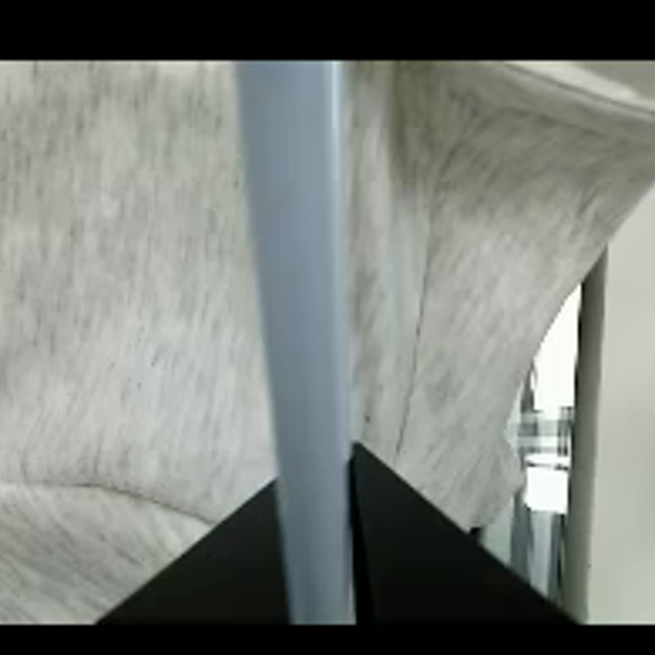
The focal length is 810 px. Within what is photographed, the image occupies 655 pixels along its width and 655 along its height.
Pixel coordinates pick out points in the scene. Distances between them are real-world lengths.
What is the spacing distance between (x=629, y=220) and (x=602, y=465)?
0.352 feet

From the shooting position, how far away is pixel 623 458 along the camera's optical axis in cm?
33.1

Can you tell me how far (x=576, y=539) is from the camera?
0.320m

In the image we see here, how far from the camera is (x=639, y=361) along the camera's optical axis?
34.2 cm

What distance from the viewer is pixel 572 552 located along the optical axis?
318 millimetres

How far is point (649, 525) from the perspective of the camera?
0.328 m

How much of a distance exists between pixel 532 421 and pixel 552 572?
6.0cm

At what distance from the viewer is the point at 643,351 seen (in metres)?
0.343

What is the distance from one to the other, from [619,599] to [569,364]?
3.76 inches

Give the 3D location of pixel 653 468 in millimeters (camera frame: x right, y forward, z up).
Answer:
(135, 334, -59)

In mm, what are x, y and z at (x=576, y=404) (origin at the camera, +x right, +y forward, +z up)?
(102, 330, -32)

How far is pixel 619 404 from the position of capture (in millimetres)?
335

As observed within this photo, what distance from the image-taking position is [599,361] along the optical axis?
33.7 centimetres

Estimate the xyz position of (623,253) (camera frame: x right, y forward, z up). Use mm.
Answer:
(127, 349, 32)

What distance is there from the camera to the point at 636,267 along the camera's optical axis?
1.147 feet
